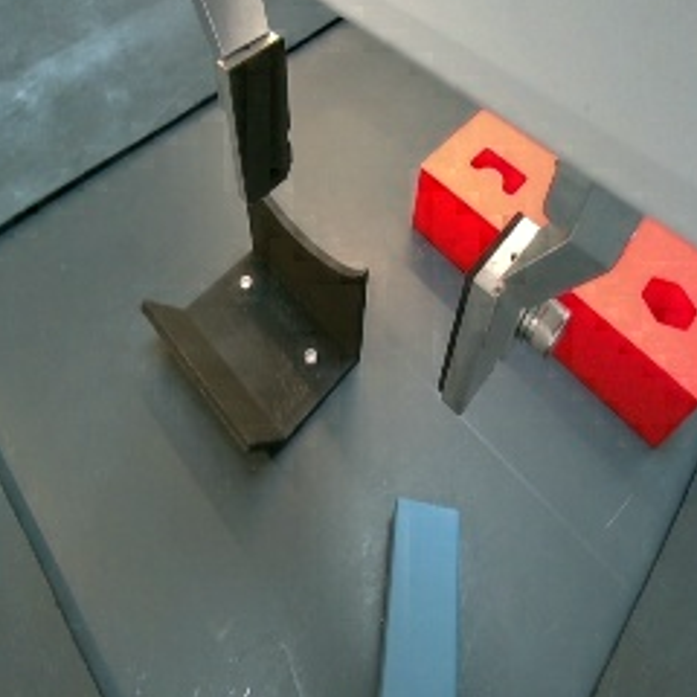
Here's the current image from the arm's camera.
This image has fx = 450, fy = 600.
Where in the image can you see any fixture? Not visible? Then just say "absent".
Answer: <265, 338>
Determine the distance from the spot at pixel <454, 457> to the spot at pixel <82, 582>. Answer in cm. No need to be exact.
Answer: 24 centimeters
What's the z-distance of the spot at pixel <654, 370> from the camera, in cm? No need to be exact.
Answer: 30 centimeters
